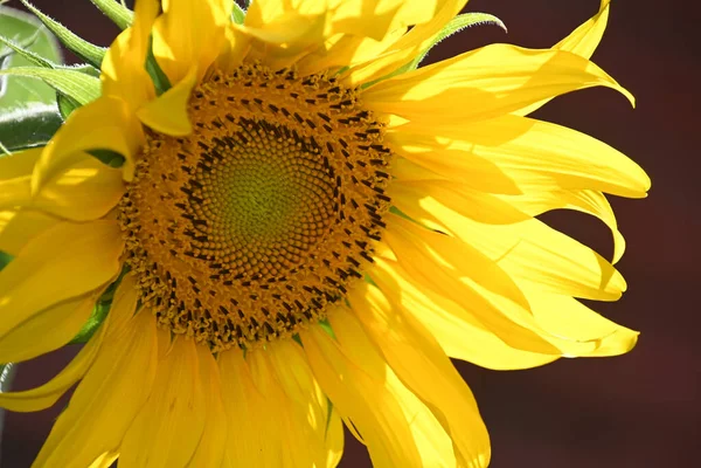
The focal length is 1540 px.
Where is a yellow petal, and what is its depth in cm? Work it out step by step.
Pixel: (485, 84)
Edge pixels: (363, 101), (602, 70)
Size in pixels = √((602 - 363)² + (101 - 70)²) = 241 px
Actual size ≈ 6.6 cm
Depth = focal length × actual size / size in pixels = 1540 × 6.6 / 241 = 42.2 cm
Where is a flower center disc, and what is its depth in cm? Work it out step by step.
Pixel: (257, 206)
Edge pixels: (168, 325), (344, 89)
Size in pixels = √((344 - 168)² + (325 - 89)²) = 294 px
Actual size ≈ 8.5 cm
Depth = focal length × actual size / size in pixels = 1540 × 8.5 / 294 = 44.5 cm
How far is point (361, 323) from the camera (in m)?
0.475
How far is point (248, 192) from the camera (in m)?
0.441
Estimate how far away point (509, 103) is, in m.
0.423
